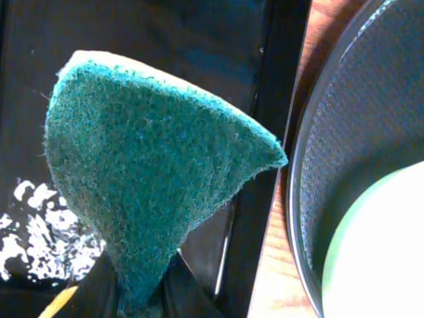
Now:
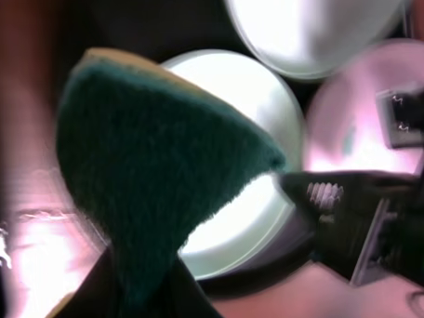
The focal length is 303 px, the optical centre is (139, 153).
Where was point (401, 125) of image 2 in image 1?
out of view
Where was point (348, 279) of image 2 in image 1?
moved
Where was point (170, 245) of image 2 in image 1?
on the gripper
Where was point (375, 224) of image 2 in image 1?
out of view
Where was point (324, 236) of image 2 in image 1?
out of view
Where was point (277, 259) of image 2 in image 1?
out of view
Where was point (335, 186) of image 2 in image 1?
out of view
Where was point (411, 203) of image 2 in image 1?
out of view
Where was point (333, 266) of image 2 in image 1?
moved
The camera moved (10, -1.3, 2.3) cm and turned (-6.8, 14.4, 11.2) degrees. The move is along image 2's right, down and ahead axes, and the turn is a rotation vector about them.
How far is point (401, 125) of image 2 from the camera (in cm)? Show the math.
Same point in image 1: out of view, so can't triangulate
Depth by eye ≈ 19.3 cm
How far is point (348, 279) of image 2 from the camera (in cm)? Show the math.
Same point in image 1: it moved, so can't triangulate
Depth by eye ≈ 18.6 cm
